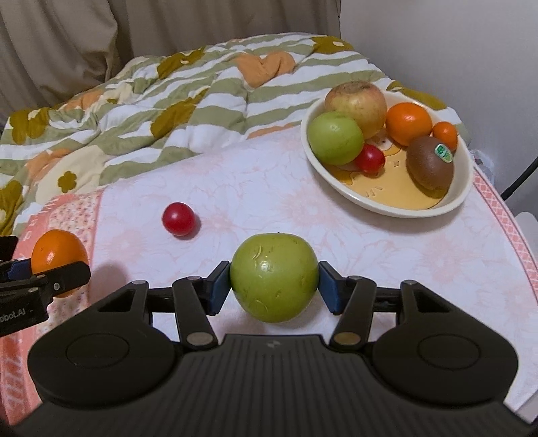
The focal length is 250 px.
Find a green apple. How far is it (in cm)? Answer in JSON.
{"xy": [273, 269], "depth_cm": 11.6}
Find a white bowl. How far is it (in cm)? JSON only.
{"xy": [462, 182], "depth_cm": 20.7}
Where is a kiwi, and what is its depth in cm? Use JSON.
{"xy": [428, 161], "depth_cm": 20.8}
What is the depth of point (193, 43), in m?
1.08
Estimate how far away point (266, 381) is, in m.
0.04
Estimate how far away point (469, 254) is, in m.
0.19
